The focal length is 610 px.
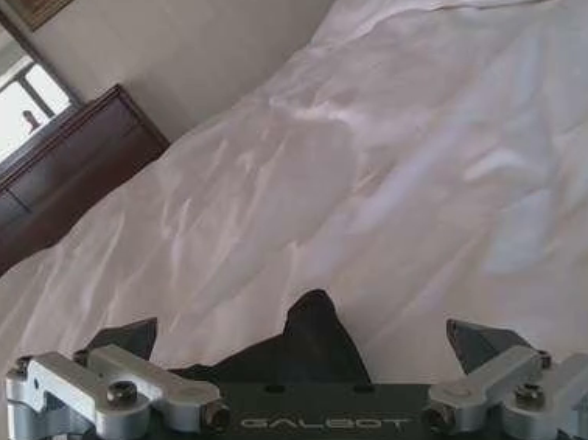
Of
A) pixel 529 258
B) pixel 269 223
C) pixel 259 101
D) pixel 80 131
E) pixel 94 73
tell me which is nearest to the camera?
pixel 529 258

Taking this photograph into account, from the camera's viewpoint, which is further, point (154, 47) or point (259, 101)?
point (154, 47)

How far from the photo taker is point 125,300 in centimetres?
72.1

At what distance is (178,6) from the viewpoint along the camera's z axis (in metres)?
3.415

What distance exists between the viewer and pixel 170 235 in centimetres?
85.2

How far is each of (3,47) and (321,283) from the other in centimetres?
333.0

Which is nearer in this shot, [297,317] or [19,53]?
[297,317]

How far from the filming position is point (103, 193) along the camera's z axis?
3072mm

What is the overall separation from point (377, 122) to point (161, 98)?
302.2cm

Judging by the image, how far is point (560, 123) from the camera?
41.7cm

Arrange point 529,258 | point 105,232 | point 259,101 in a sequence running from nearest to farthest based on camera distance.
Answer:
point 529,258
point 105,232
point 259,101

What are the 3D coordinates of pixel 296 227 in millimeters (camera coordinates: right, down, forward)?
(2, 7, 577)

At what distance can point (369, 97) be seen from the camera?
0.745 metres

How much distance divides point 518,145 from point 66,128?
286.4 centimetres

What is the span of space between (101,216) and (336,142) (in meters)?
0.827

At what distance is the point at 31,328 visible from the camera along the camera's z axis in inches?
35.91

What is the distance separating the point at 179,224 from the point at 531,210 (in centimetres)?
57.3

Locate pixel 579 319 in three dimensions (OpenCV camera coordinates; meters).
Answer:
(0.132, 0.046, 0.289)

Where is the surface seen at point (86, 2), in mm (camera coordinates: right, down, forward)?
(-1153, -1210, 3293)

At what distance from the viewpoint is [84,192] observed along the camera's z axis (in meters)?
3.046

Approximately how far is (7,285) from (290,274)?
1.200 m

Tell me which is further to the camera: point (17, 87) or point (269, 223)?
point (17, 87)

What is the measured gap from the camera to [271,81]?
1.588 m
